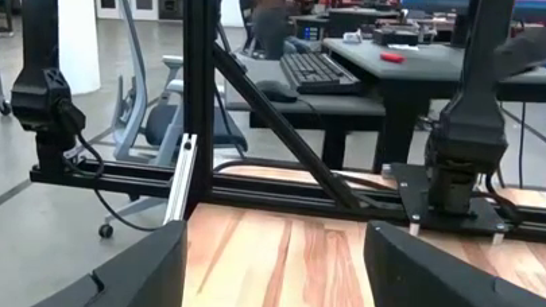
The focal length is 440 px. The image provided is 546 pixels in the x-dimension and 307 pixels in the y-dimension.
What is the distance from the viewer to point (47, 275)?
1720 millimetres

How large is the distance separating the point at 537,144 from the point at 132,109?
3.397 metres

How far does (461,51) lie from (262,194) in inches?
36.53

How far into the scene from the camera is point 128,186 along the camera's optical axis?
0.670 meters

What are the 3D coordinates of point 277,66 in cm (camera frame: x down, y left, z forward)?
(-26.7, -0.9, 136.0)

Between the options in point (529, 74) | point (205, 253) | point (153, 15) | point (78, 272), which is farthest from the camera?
point (153, 15)

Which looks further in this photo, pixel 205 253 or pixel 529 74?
pixel 529 74

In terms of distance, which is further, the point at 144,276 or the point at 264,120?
the point at 264,120

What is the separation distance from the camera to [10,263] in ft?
5.817

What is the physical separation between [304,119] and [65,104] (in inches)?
19.59

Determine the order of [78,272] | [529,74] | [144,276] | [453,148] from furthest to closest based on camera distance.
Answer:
[78,272] → [529,74] → [453,148] → [144,276]

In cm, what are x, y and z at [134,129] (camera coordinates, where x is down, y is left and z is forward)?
(-9.9, 58.6, 179.7)

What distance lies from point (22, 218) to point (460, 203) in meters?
2.165

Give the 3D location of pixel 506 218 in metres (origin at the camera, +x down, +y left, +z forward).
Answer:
(0.091, -0.322, 0.632)

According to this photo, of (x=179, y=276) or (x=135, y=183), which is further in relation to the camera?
(x=135, y=183)

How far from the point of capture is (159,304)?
7.9 centimetres

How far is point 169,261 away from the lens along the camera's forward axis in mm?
83

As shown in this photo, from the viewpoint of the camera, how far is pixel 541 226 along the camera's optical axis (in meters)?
0.619

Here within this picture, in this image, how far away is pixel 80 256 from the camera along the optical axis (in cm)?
185.7

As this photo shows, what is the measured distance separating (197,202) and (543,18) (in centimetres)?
70.7

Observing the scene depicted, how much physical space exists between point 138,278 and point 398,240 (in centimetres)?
5.4

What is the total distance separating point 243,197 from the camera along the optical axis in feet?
2.127

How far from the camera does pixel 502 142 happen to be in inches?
22.32
